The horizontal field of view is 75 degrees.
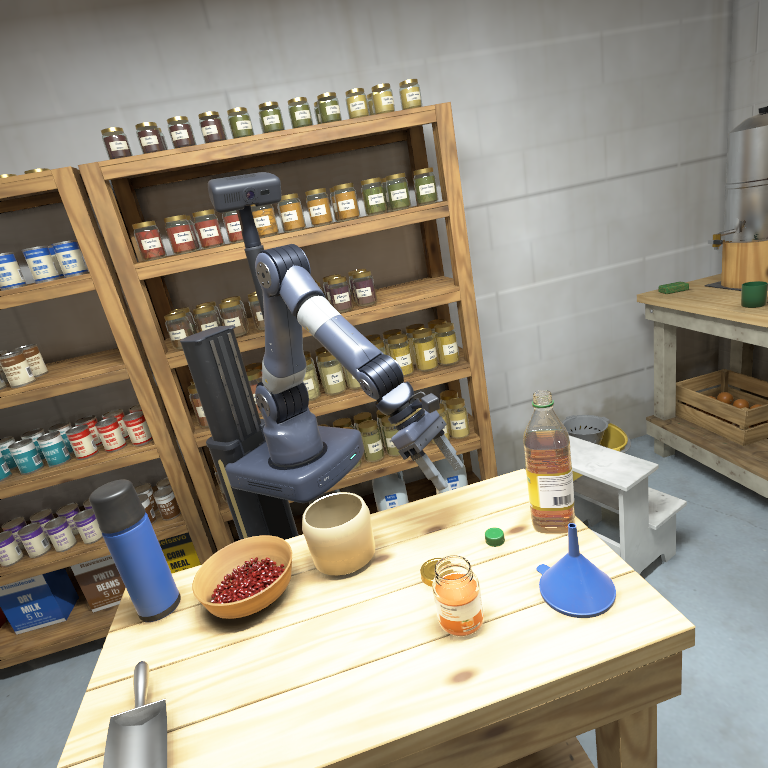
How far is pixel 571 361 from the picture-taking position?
8.614 ft

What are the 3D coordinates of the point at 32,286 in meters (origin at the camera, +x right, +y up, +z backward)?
(-1.142, 0.317, -1.620)

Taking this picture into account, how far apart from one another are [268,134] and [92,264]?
0.720 m

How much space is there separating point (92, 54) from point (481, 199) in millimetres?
1606

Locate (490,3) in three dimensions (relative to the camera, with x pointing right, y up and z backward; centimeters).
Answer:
(43.7, 155.9, -204.3)

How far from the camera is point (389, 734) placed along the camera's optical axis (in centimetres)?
64.0

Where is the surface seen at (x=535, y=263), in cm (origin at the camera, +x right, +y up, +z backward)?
(73.5, 58.5, -241.9)

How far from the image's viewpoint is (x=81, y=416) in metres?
2.152

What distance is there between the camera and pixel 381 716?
0.664 metres

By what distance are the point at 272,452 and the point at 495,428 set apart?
1.604 meters

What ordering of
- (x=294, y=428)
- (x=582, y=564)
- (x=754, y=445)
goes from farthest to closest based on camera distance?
1. (x=754, y=445)
2. (x=294, y=428)
3. (x=582, y=564)

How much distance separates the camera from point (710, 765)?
1301 mm

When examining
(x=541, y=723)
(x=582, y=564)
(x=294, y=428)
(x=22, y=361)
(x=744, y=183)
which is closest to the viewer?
(x=541, y=723)

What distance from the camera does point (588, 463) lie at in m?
1.818

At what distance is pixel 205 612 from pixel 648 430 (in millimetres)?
2448

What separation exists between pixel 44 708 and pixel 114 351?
1.368 m

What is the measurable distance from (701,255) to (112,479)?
312.2cm

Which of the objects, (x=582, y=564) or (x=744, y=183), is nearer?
(x=582, y=564)

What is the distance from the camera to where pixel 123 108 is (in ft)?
6.124

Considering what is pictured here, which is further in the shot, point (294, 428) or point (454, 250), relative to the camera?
point (454, 250)

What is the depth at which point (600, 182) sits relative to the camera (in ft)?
7.789

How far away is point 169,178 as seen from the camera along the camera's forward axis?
194.7 cm

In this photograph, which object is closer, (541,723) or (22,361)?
(541,723)
